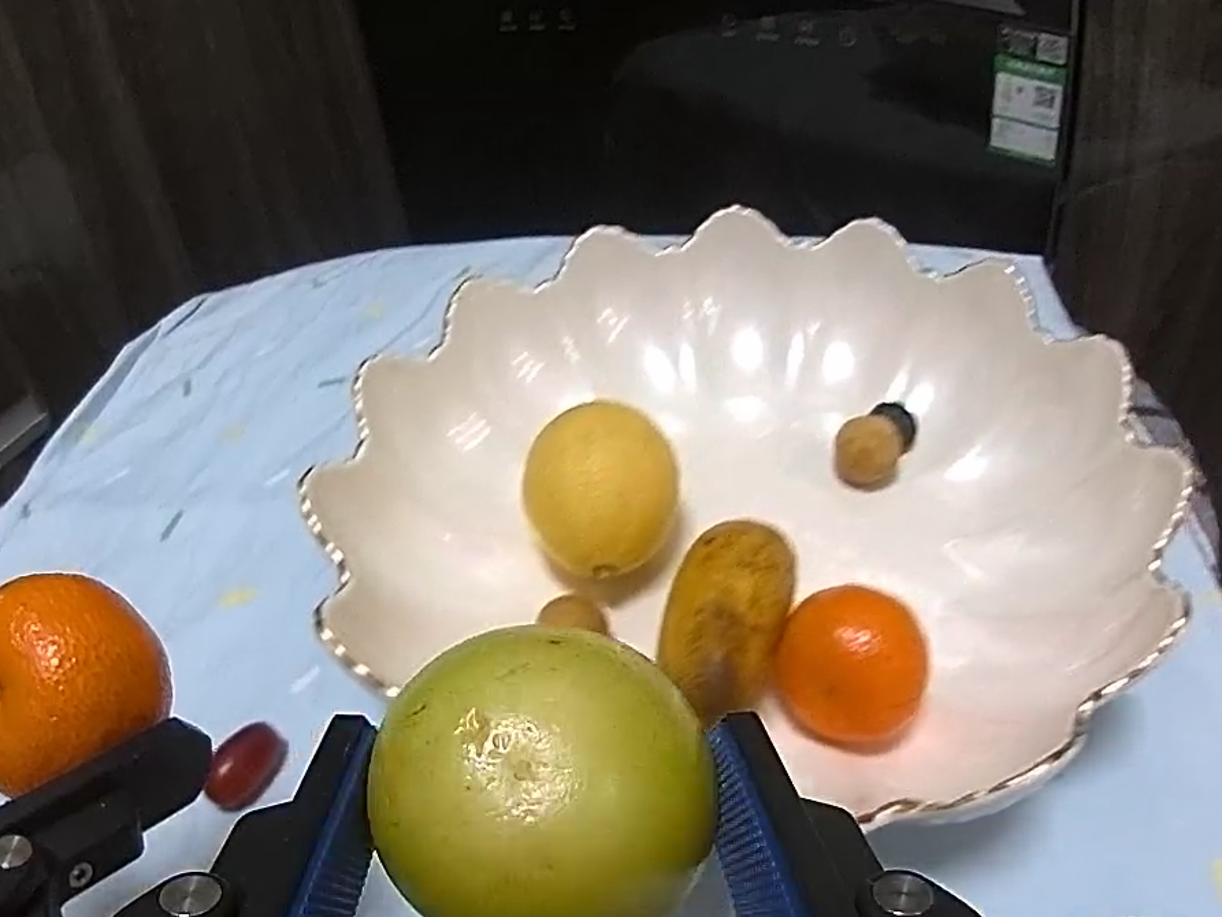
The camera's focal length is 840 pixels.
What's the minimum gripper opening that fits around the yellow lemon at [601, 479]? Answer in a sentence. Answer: It's about 5.1 cm across.
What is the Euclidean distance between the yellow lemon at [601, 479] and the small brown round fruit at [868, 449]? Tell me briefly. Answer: Around 10.7 cm.
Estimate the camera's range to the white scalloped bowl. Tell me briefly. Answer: Somewhere near 26.2 cm.
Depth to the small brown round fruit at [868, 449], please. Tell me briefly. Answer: Approximately 29.4 cm.
